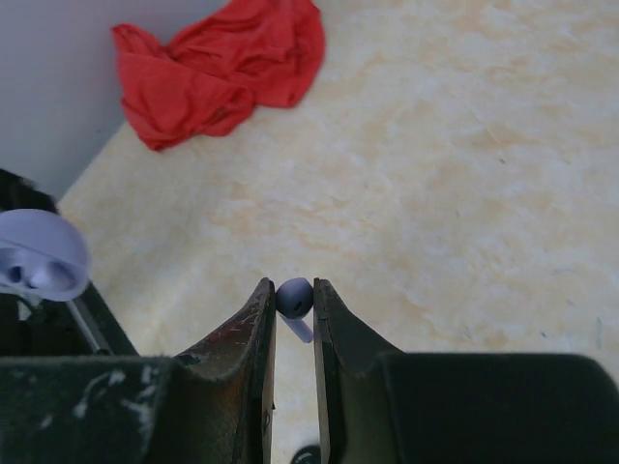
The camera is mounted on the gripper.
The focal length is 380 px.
Operator: Give me the depth of point (x=273, y=79).
Robot: 54.2cm
Operator: Ranking point (x=203, y=105) and point (x=76, y=262) by distance from the camera, which comes out farther?
Robot: Point (x=203, y=105)
Operator: Using depth, how far is point (x=134, y=97) from point (x=392, y=200)?
Robot: 42.7cm
Operator: How far into the scene is point (x=118, y=308), counting from the camera?
Robot: 52.2cm
Operator: which is nearer, point (x=183, y=269) or point (x=392, y=200)
Robot: Point (x=392, y=200)
Operator: what depth is point (x=134, y=97) at
Robot: 57.5cm
